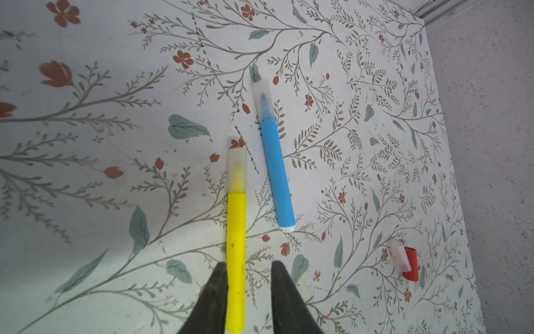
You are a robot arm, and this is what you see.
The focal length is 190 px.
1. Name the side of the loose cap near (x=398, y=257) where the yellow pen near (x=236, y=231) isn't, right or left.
right
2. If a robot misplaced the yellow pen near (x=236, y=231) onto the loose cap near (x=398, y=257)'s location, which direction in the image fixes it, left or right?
left
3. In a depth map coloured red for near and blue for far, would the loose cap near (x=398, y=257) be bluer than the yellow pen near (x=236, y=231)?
yes
